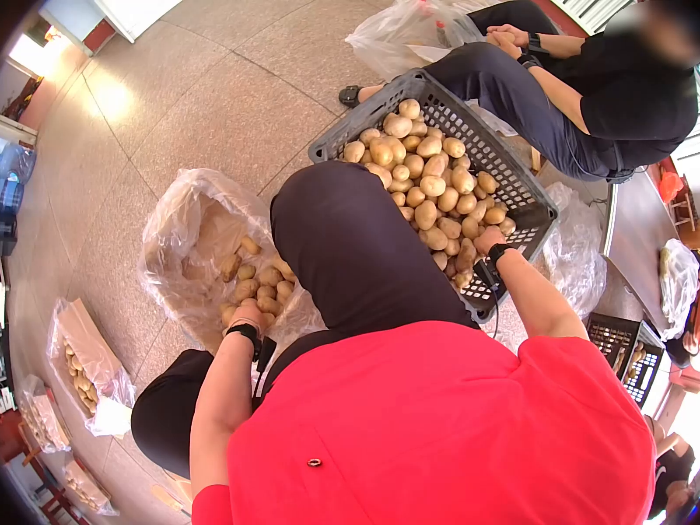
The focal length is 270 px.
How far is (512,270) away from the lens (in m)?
0.417

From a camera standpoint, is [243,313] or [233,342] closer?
[233,342]

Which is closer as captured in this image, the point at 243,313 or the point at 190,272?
the point at 243,313

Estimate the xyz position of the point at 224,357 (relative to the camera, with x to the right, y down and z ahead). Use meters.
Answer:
(-0.206, 0.153, 0.384)

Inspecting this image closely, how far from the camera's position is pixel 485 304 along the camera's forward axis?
49.2cm

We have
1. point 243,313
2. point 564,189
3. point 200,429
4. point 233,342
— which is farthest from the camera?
point 564,189

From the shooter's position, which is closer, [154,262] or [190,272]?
[154,262]

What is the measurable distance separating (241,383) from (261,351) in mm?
120

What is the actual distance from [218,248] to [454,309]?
647mm

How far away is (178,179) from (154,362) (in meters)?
0.643

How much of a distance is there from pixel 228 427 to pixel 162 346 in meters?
0.658

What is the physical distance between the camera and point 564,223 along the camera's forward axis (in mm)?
731

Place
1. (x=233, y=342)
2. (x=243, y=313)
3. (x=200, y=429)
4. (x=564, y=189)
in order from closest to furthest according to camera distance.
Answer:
1. (x=200, y=429)
2. (x=233, y=342)
3. (x=243, y=313)
4. (x=564, y=189)

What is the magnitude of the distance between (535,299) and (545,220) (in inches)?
12.27

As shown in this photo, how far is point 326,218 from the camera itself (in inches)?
10.28

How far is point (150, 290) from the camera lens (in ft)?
1.743

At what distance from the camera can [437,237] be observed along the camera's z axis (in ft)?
1.910

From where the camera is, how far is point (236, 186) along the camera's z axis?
0.582 metres

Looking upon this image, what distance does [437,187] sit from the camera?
556 millimetres

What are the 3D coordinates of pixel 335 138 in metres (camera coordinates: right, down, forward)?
(-0.030, -0.245, 0.494)

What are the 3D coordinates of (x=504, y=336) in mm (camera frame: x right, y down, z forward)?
(501, 239, 747)

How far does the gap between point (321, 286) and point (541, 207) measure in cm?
56.3

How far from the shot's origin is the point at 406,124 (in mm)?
556
